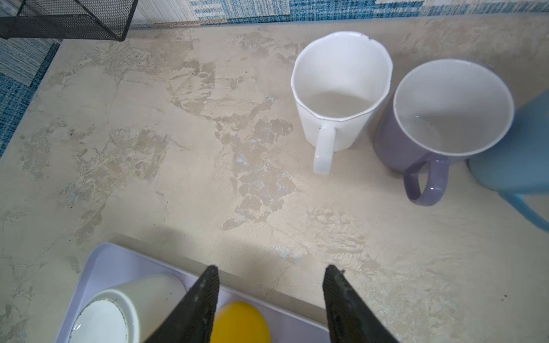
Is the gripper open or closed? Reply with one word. Open
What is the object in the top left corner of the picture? Part of a black mesh container
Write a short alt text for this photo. Robot gripper above a tabletop with mugs and a tray
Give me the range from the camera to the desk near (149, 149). about 33.8 cm
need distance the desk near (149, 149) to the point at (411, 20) about 46.3 cm
